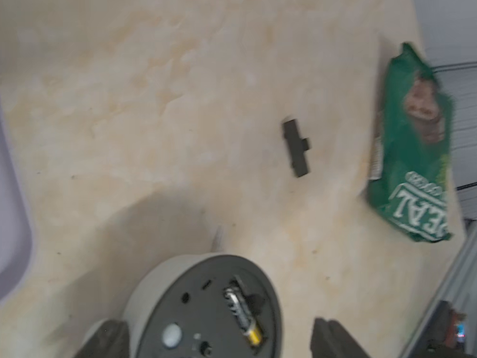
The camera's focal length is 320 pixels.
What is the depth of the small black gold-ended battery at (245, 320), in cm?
22.6
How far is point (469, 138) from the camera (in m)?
0.569
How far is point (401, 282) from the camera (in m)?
0.458
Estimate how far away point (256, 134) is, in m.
0.313
